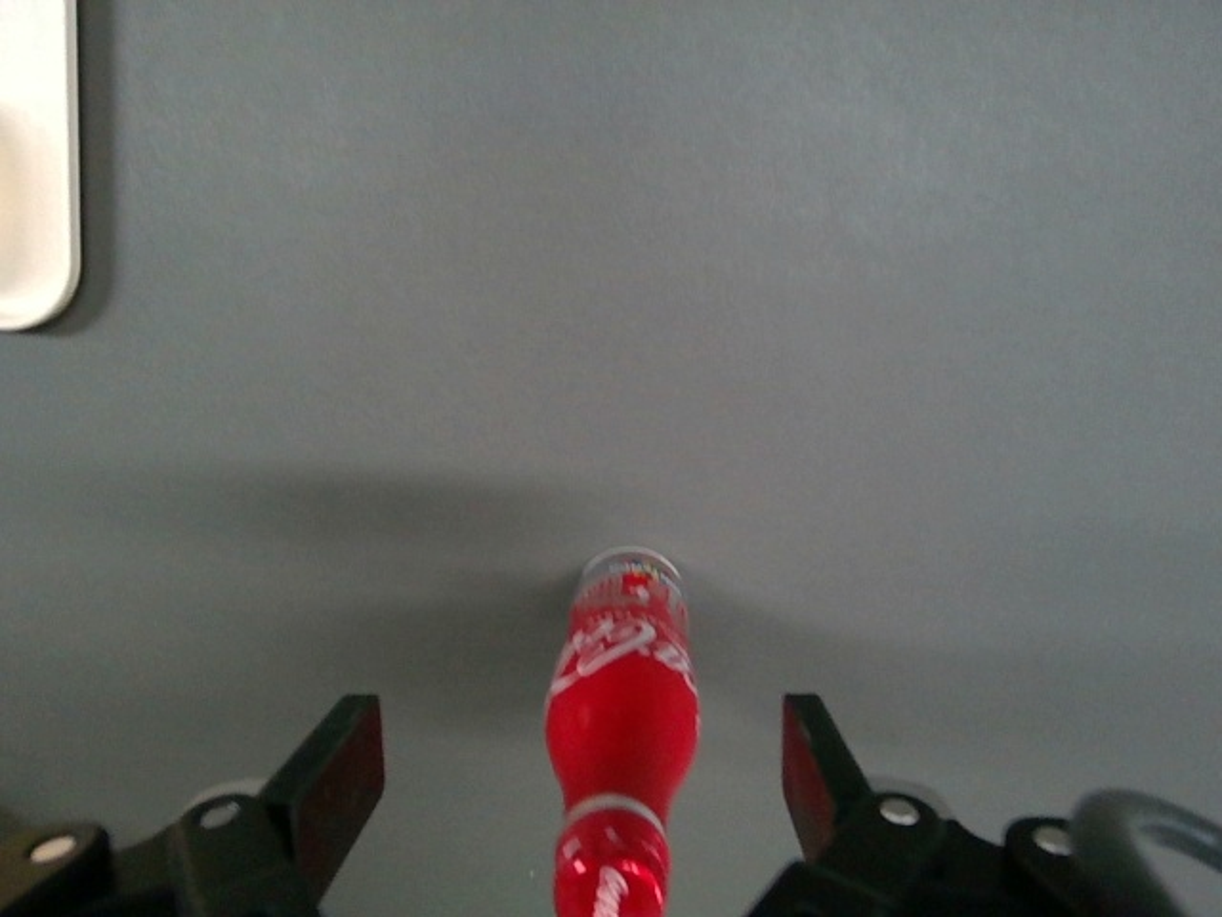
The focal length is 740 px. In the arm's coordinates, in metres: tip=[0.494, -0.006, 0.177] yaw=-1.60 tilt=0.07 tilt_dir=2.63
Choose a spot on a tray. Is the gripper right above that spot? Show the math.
Tray: at (35, 172)
Spot straight below the gripper: (611, 505)
Offset right in the picture ≈ -0.238 m
Offset up in the picture ≈ 0.147 m
Picture right, in the arm's axes = (cos(yaw), sin(yaw)) = (cos(-1.60), sin(-1.60)) = (-0.029, -1.000)
Picture up, in the arm's axes = (-sin(yaw), cos(yaw)) = (1.000, -0.029)
Move = offset right × picture right + offset up × picture up = -0.238 × (-0.029, -1.000) + 0.147 × (1.000, -0.029) = (0.154, 0.234) m
Target = tip + move = (0.494, -0.006) + (0.154, 0.234) = (0.648, 0.228) m
Length of the move = √(0.154² + 0.234²) = 0.280 m
Lined up (within 0.02 m)? 0.280 ≥ 0.02, so no
